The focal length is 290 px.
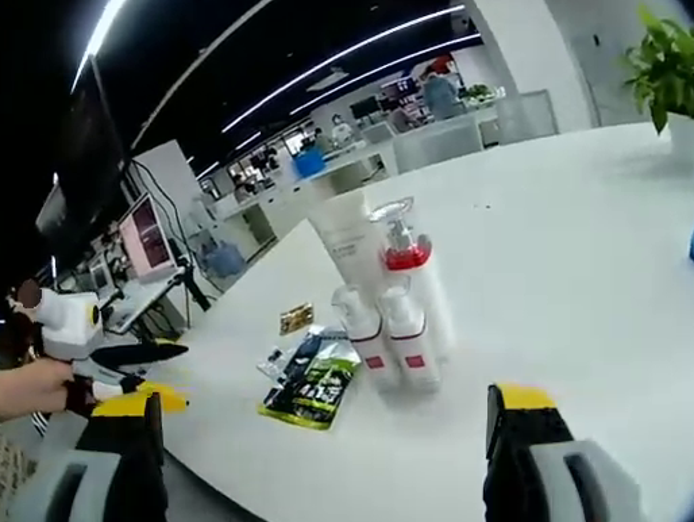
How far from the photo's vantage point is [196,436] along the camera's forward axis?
11.62 inches

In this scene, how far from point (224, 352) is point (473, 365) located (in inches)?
16.58

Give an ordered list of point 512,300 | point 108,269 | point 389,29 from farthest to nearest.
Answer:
1. point 389,29
2. point 108,269
3. point 512,300

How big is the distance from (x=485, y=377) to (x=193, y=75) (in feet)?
13.246

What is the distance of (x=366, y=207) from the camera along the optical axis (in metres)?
0.236

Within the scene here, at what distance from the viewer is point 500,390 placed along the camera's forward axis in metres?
0.090

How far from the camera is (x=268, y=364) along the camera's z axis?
15.33 inches

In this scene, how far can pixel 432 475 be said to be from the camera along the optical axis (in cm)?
16.8

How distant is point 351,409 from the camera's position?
265 millimetres

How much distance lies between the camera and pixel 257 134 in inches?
201.28

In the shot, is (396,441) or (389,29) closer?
(396,441)

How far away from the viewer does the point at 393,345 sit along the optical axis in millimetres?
224

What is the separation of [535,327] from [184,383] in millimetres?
551

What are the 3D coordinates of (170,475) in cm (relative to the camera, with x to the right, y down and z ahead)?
(-22.1, 27.9, 23.4)

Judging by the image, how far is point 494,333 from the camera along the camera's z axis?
26.9cm

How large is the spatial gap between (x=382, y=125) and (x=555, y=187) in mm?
3188

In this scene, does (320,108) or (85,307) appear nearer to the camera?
(85,307)

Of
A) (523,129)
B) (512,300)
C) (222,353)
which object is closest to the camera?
(512,300)

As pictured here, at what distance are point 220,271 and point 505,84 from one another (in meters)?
3.912

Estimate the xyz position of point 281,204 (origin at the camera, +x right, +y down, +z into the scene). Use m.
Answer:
(-0.704, -0.612, 2.987)

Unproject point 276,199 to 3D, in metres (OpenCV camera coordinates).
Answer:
(-0.766, -0.675, 2.985)

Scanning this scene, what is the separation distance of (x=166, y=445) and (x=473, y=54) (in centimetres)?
602.4

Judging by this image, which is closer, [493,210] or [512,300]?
[512,300]
